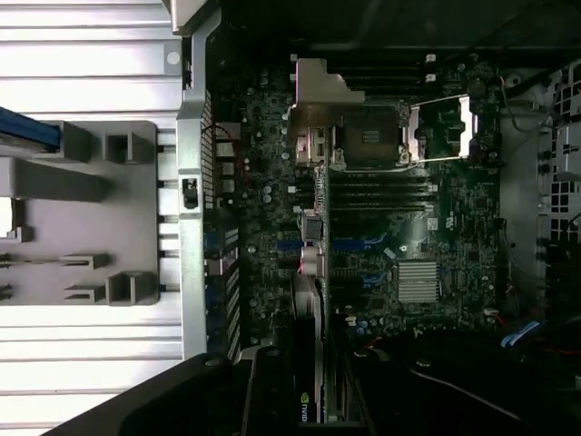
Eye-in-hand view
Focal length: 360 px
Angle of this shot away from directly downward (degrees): 1°
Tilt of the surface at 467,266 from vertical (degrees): 88°
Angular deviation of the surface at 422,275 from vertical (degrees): 89°
